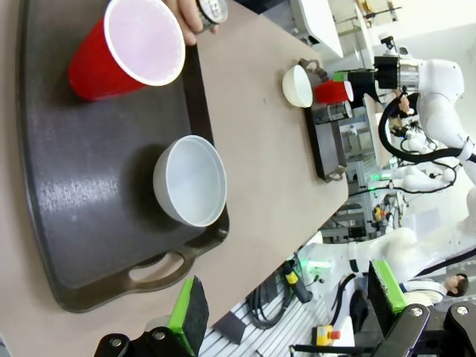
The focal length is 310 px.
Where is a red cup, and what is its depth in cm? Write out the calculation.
Position in the image: (331, 93)
Edges: (334, 81), (334, 104)
Size in the image = 104 - 81 = 23 px
Real size ≈ 7.5 cm
Distance = focal length * real size / size in the image = 310 * 7.5 / 23 = 101.1 cm
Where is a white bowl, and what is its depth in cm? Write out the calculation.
Position in the image: (189, 178)
Edges: (189, 135), (189, 225)
Size in the image = 225 - 135 = 90 px
Real size ≈ 11.7 cm
Distance = focal length * real size / size in the image = 310 * 11.7 / 90 = 40.3 cm
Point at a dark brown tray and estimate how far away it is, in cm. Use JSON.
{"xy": [89, 155], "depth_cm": 31.0}
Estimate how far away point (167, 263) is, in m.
0.40
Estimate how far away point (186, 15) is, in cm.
38.7
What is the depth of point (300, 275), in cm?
102.5
